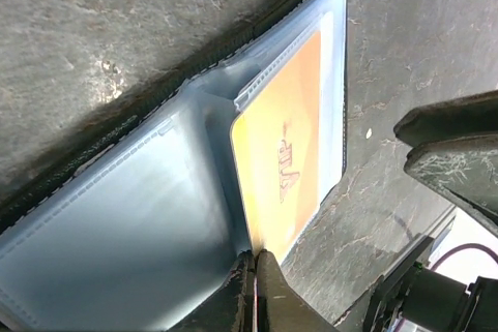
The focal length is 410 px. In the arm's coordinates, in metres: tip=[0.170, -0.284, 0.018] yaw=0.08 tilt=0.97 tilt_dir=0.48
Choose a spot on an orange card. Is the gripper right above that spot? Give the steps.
Orange card: pixel (276, 131)
Going straight down, the gripper lands at: (229, 252)
Error right in the image ≈ 0.006 m
Error up in the image ≈ 0.050 m
Image right, in the arm's axes = (cos(yaw), sin(yaw)) = (cos(0.08), sin(0.08)) = (0.997, 0.080)
Image up, in the arm's axes = (-sin(yaw), cos(yaw)) = (-0.080, 0.997)
Move = error right · image right + error up · image up = 0.006 · (0.997, 0.080) + 0.050 · (-0.080, 0.997) = (0.002, 0.050) m
New position = tip + move = (0.170, -0.284) + (0.002, 0.050) = (0.172, -0.234) m
Distance to move = √(0.002² + 0.050²) = 0.050 m
Lined up (within 0.02 m)? 0.050 ≥ 0.02, so no
